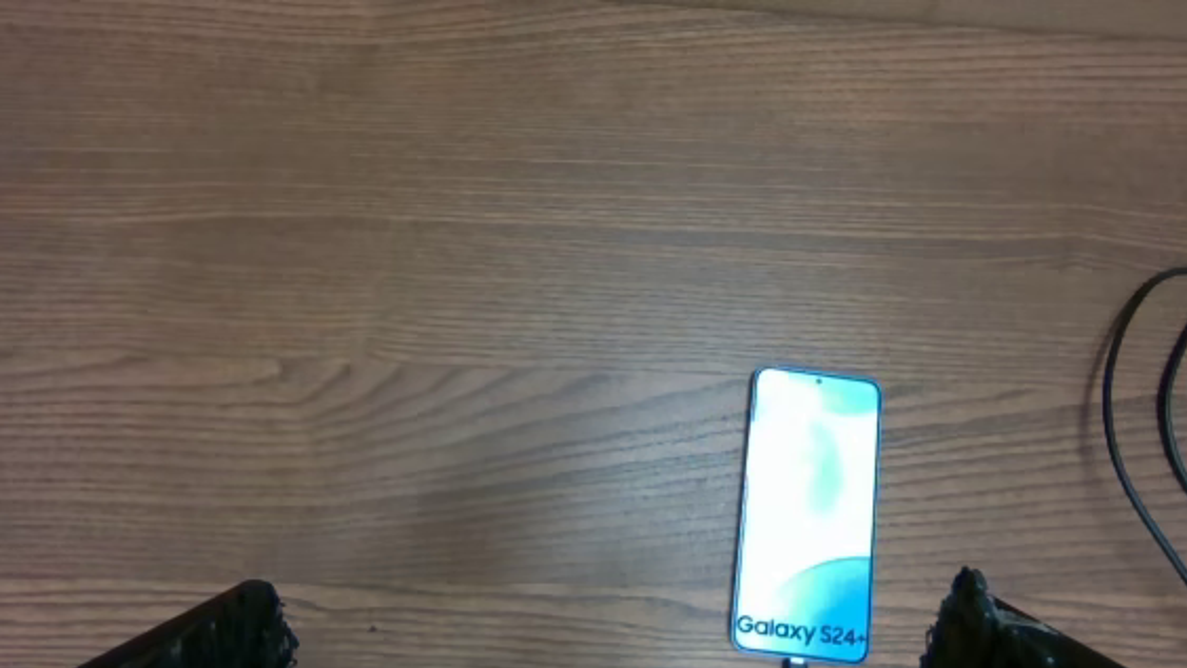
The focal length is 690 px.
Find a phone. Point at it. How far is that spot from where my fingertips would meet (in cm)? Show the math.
Where the fingertips would meet: at (614, 622), depth: about 9.5 cm
Phone: at (814, 430), depth: about 39.3 cm
Forward = object depth - fingertip depth = 39.3 - 9.5 = 29.8 cm
Right of the fingertips: about 11.2 cm
Down from the fingertips: about -0.5 cm
Total distance = sqrt(forward^2 + right^2 + down^2) = sqrt(29.8^2 + 11.2^2 + (-0.5)^2) = 31.8 cm
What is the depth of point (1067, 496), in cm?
40.3
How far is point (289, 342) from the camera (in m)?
0.393
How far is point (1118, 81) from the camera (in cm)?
46.8
